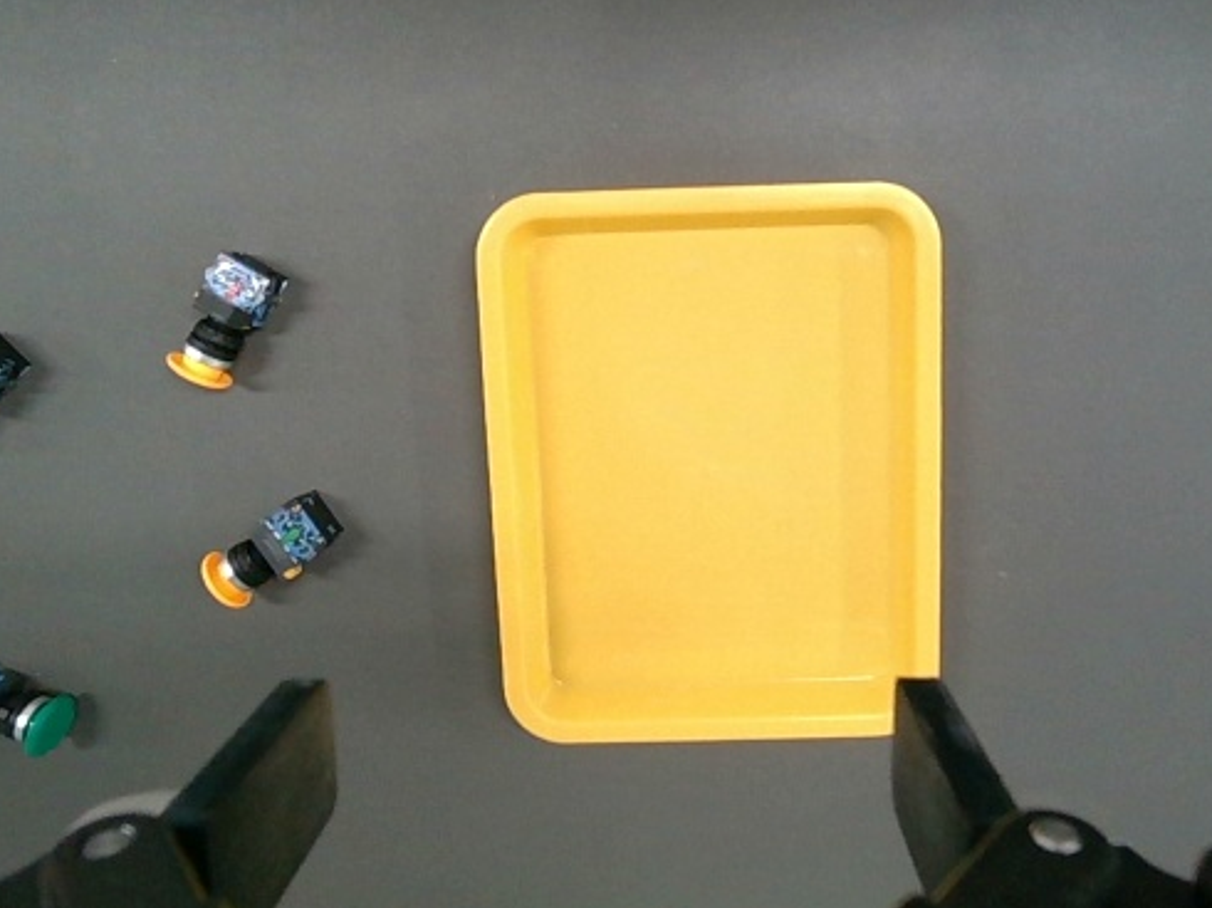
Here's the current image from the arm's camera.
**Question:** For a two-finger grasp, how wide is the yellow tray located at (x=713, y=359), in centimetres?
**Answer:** Maybe 26.4 centimetres.

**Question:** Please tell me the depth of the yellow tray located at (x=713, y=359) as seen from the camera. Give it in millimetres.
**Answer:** It's about 578 millimetres away.

